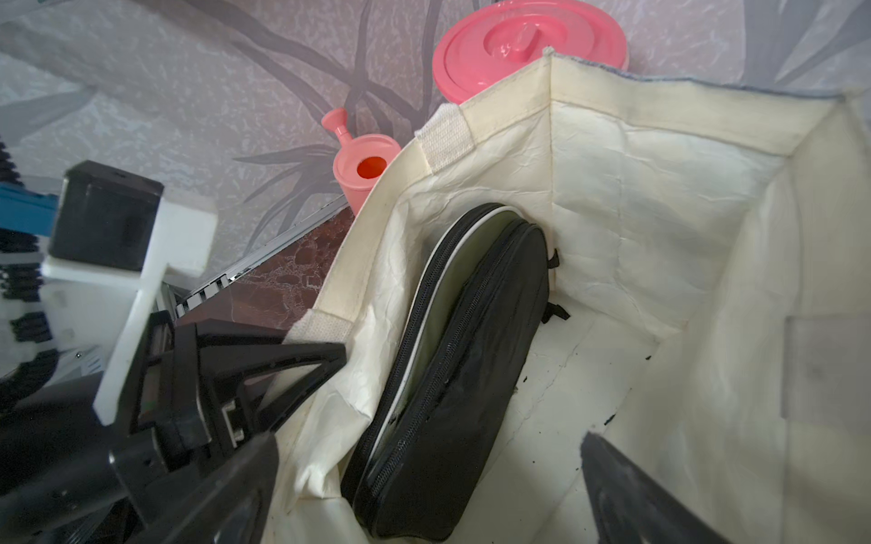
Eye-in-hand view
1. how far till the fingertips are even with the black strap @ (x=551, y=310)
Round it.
0.26 m along the approach axis.
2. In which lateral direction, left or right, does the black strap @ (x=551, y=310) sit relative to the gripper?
Going by the photo, right.
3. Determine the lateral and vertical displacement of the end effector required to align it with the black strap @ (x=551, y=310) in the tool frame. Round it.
Move 0.16 m right and 0.12 m down.
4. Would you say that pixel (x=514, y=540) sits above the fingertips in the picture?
No.
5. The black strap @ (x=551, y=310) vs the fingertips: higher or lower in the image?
The black strap @ (x=551, y=310) is higher in the image.
